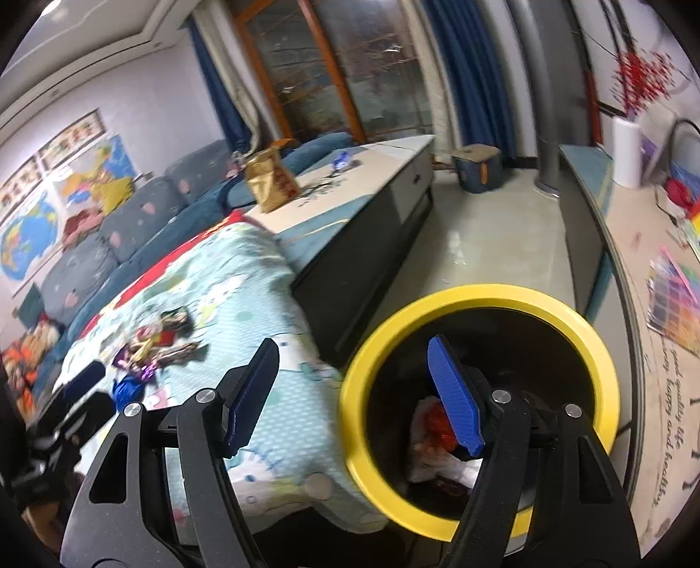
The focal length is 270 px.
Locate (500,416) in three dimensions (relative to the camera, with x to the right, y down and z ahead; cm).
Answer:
(4.5, 4.2, 6.4)

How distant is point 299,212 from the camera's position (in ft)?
3.12

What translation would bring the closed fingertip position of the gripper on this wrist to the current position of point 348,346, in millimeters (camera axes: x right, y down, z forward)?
(-8, 195, 766)

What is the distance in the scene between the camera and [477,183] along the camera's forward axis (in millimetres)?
1433

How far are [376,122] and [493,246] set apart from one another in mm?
1695

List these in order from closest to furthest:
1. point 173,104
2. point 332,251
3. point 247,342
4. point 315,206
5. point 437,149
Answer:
point 247,342 → point 332,251 → point 315,206 → point 437,149 → point 173,104

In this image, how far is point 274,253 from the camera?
0.52 meters

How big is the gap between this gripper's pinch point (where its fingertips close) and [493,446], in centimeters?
8.3

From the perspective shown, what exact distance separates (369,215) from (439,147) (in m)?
1.24

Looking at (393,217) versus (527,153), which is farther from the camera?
(527,153)

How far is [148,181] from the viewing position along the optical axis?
7.261 ft

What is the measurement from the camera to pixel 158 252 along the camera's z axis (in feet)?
5.62

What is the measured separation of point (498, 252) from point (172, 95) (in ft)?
12.37

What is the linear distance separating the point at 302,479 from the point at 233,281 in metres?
0.29

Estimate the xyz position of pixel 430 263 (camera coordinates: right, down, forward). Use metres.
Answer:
(0.351, -0.067, 1.150)

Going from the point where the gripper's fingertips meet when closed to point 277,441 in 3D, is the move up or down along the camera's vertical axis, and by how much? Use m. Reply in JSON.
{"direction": "down", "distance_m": 0.088}

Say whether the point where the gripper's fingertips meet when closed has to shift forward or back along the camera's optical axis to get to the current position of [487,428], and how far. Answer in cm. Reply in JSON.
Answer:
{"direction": "back", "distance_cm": 6.5}

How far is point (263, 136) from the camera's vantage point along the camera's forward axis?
2421 millimetres

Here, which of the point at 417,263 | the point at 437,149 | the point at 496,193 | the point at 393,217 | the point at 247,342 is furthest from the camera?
the point at 437,149

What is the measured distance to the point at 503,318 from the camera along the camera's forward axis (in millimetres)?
277

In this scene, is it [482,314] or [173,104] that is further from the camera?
[173,104]

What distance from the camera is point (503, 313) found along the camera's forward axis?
276 millimetres

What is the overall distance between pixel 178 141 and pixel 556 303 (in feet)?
11.91

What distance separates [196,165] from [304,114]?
1.32 m

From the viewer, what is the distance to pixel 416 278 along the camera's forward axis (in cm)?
110.4

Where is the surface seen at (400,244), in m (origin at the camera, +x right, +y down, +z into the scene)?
(0.220, -0.147, 1.151)

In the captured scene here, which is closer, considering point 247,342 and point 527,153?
point 247,342
